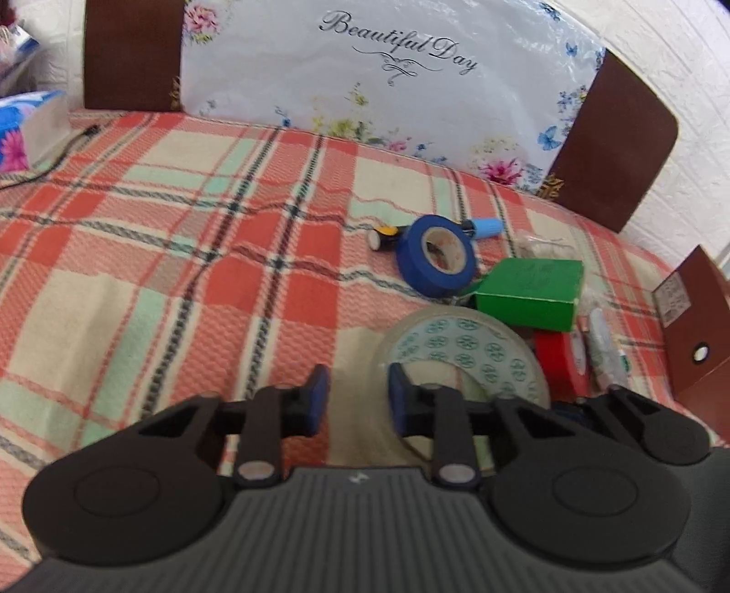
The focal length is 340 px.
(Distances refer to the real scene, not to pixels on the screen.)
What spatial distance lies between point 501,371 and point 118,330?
7.72 inches

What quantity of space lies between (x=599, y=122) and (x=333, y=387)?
0.43 meters

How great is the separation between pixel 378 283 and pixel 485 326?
7.2 centimetres

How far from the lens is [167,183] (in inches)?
8.53

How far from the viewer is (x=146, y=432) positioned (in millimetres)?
70

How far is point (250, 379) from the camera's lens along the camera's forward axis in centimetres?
14.9

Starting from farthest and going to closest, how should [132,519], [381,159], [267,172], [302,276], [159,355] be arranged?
[381,159]
[267,172]
[302,276]
[159,355]
[132,519]

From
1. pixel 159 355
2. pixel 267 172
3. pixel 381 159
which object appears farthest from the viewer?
pixel 381 159

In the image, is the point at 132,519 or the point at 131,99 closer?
the point at 132,519

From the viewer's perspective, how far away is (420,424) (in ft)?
0.33

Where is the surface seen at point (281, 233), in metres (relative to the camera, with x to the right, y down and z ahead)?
(-0.047, -0.038, 0.209)

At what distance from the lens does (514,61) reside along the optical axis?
26.5cm

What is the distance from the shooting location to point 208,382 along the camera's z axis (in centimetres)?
14.1

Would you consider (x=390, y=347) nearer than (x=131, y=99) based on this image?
Yes

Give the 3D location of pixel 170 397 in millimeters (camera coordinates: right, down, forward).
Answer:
(-83, 46, 132)

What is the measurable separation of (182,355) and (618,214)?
0.56m

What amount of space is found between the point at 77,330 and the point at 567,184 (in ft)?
1.68

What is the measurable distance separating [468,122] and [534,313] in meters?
0.26

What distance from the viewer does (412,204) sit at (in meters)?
0.27

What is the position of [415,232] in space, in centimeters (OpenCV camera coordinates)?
(3.7, -3.8, 20.7)

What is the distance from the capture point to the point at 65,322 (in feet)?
0.43

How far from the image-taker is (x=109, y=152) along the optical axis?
22.7 centimetres

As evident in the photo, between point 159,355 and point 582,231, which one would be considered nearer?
point 159,355
